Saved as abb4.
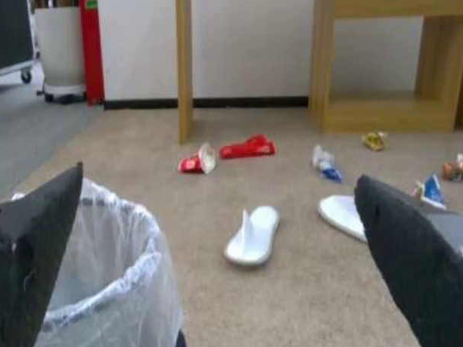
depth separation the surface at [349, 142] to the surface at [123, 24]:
0.47 m
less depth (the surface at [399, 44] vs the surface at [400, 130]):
the surface at [400, 130]
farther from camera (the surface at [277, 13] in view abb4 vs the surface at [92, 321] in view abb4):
the surface at [277, 13] in view abb4
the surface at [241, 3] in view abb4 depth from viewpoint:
2.13 m
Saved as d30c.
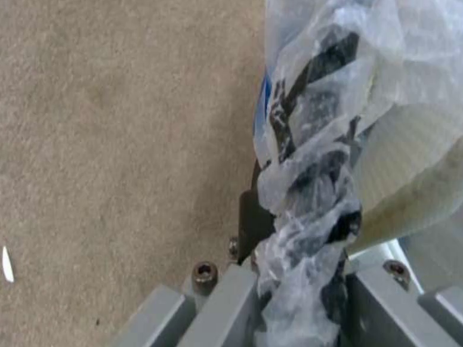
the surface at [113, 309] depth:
0.33 m
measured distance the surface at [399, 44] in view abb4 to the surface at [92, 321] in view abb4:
2.23 m
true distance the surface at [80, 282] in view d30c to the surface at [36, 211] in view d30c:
0.07 m
